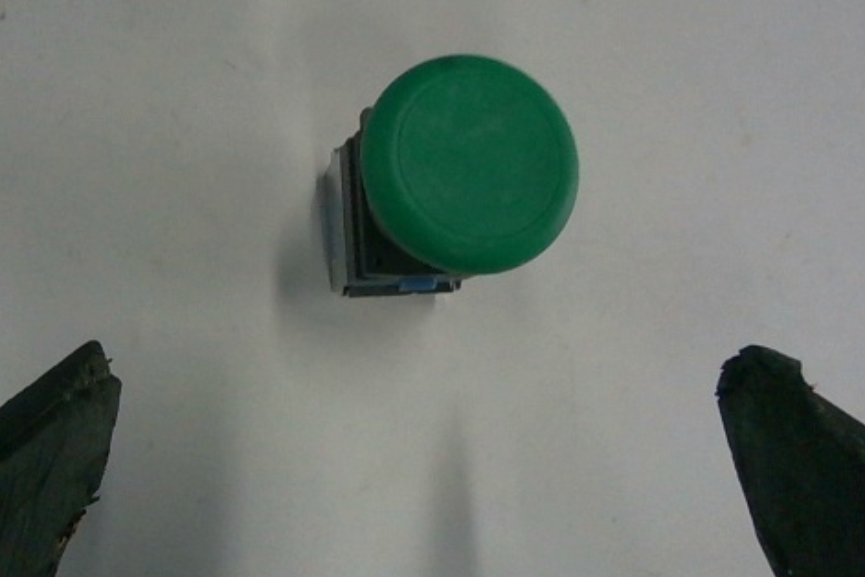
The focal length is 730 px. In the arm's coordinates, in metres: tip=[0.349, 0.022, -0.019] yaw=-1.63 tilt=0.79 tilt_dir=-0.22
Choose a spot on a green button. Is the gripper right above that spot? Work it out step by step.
Green button: at (465, 162)
Spot straight below the gripper: (333, 374)
Offset right in the image ≈ 0.010 m
Offset up in the image ≈ 0.032 m
Image right, in the arm's axes = (cos(yaw), sin(yaw)) = (cos(-1.63), sin(-1.63)) = (-0.059, -0.998)
Image up, in the arm's axes = (-sin(yaw), cos(yaw)) = (0.998, -0.059)
Move = offset right · image right + offset up · image up = 0.010 · (-0.059, -0.998) + 0.032 · (0.998, -0.059) = (0.031, -0.012) m
New position = tip + move = (0.349, 0.022) + (0.031, -0.012) = (0.380, 0.010) m
Length of the move = √(0.031² + (-0.012)²) = 0.033 m
Lined up (within 0.02 m)? 0.033 ≥ 0.02, so no
